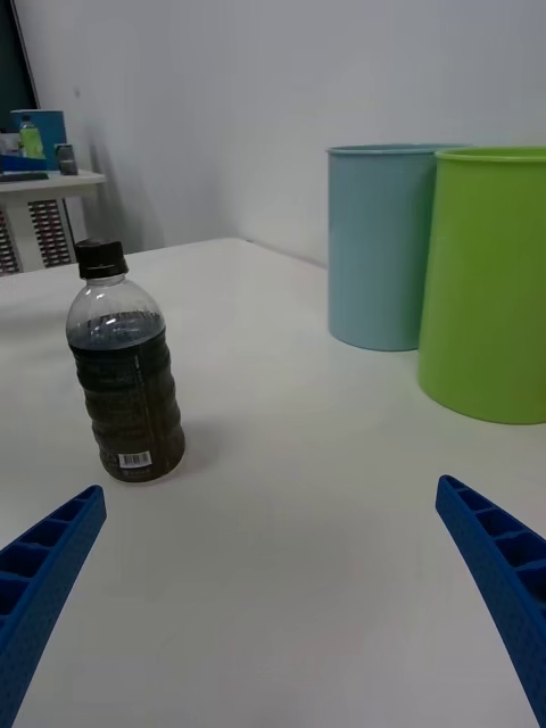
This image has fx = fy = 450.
**Estimate the real-world distance between the table at pixel (296,569) and the bottle at pixel (123,375). Reply in plain English.**
6.6 inches or so.

**Which is closer to the camera if you compare the bottle at pixel (123,375) and the spot at (490,336)? Reply in plain English.**
The bottle at pixel (123,375) is closer.

**If you stretched a string from the spot at (159,176) straight to the spot at (490,336), how long would it be? Reply in plain English.**
It comes to 52.5 inches.

